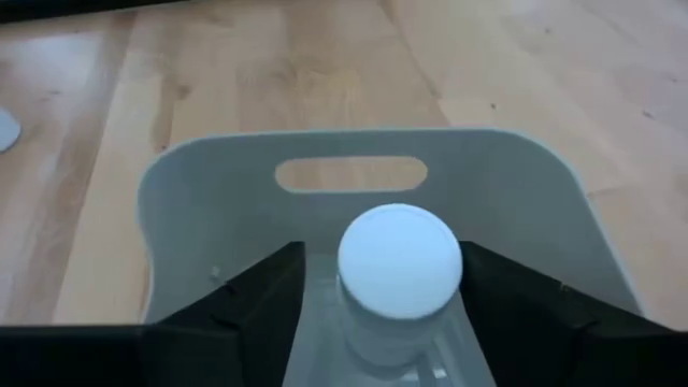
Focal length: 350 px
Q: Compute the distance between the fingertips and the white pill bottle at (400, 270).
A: about 17 millimetres
